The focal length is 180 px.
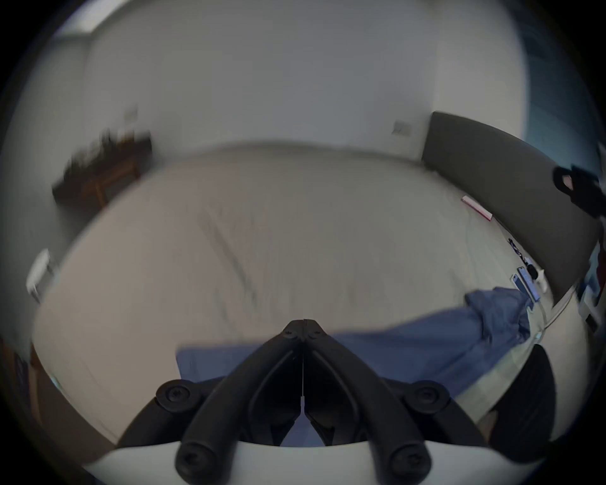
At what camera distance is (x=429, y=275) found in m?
0.307

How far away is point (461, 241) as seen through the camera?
40.6cm

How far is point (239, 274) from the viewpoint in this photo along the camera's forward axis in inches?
10.99

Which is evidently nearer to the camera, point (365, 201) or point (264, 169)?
point (365, 201)

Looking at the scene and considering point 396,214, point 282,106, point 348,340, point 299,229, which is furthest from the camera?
point 282,106

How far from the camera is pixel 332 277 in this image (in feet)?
0.959

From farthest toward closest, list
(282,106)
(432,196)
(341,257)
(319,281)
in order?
1. (282,106)
2. (432,196)
3. (341,257)
4. (319,281)

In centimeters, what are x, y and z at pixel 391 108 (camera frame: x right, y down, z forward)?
(67.1, -102.8, 100.5)

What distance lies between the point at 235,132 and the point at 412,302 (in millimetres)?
1365

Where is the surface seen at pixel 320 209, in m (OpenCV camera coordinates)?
(0.043, -0.086, 0.448)

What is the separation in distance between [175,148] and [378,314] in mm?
1588

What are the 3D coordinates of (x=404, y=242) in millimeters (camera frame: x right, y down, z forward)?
(237, -3, 377)

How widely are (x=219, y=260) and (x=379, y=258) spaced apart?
11.85 inches

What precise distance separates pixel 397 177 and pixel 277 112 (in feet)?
2.919

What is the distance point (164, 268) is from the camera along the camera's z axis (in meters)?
0.268

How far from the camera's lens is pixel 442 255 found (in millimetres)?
353

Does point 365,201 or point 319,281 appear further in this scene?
point 365,201

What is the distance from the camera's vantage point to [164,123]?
34.23 inches

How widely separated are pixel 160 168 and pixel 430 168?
1.785 m

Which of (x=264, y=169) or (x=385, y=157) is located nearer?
(x=264, y=169)

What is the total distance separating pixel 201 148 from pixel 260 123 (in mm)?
440

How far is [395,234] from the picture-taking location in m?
0.396

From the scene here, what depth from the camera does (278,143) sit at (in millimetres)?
1009
